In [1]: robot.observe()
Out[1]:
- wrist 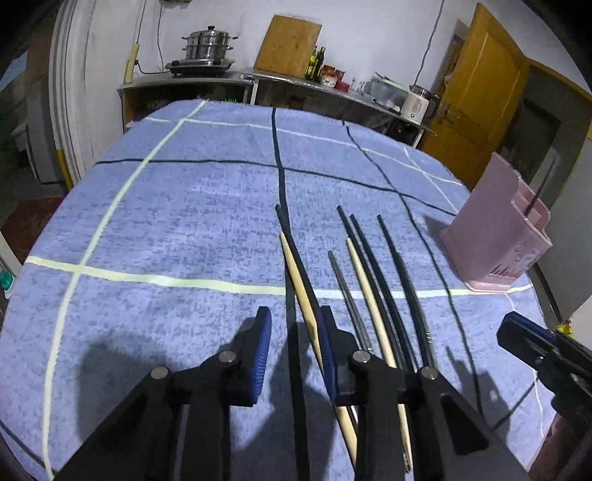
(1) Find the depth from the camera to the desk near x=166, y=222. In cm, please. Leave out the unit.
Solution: 16.2
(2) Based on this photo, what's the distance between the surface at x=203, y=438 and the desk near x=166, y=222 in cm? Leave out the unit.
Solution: 16.1
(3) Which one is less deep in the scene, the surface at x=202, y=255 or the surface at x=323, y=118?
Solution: surface at x=202, y=255
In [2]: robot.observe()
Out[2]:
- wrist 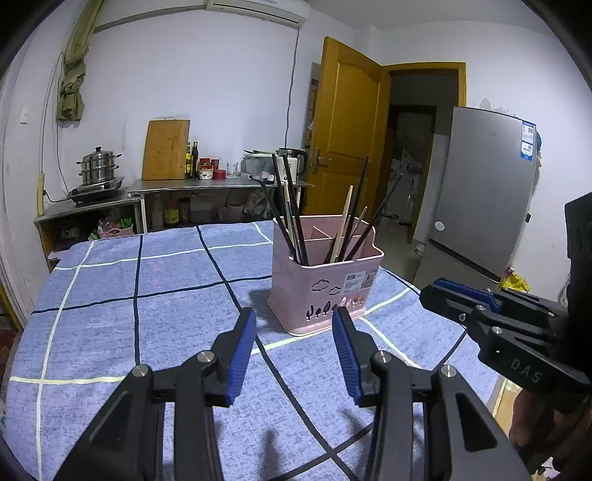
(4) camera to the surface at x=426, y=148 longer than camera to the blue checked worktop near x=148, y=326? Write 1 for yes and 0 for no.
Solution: 1
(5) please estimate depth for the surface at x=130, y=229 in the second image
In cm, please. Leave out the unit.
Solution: 101.5
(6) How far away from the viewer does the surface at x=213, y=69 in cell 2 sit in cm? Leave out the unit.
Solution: 118.2
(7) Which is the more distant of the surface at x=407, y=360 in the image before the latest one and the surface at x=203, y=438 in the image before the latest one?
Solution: surface at x=407, y=360 in the image before the latest one
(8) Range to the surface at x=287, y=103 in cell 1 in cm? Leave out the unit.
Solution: 121.6
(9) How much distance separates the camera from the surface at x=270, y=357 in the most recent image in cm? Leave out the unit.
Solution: 25.9
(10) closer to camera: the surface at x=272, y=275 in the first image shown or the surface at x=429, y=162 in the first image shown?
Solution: surface at x=272, y=275 in the first image shown
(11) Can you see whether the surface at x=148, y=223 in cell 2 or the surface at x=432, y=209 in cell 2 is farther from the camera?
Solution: surface at x=432, y=209 in cell 2
